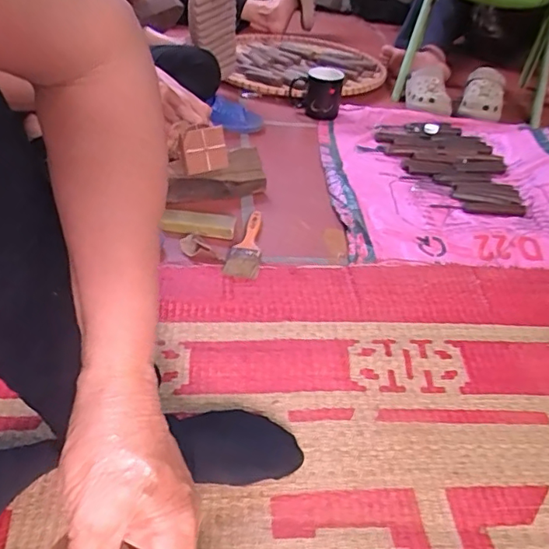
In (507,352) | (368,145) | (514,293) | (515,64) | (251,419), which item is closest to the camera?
(251,419)

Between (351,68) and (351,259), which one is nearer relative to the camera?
(351,259)

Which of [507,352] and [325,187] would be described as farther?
[325,187]

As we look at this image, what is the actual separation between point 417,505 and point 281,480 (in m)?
0.13

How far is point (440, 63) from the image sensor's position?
1346mm

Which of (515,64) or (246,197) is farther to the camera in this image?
(515,64)

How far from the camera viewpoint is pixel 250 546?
45.9 centimetres

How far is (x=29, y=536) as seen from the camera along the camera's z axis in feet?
1.48

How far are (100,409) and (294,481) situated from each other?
1.028 ft

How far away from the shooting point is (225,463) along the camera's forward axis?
0.48 m

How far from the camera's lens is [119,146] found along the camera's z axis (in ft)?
0.92

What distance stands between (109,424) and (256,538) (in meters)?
0.28

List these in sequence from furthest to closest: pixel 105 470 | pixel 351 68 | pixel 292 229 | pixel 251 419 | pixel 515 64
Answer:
pixel 515 64 > pixel 351 68 > pixel 292 229 > pixel 251 419 > pixel 105 470

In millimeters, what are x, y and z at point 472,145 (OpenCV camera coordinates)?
(413, -269, 1096)

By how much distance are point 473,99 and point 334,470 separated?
999mm

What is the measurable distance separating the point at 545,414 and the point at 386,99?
2.983 ft

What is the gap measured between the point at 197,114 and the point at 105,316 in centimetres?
69.9

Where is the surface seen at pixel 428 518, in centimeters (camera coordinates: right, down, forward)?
(14.5, 22.9, 49.2)

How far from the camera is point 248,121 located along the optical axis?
1.07 meters

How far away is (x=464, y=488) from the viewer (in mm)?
518

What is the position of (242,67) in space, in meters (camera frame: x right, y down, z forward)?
(-0.080, -0.516, 1.307)

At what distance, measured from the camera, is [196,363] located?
61.1 centimetres

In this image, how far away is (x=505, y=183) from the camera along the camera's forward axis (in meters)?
0.99
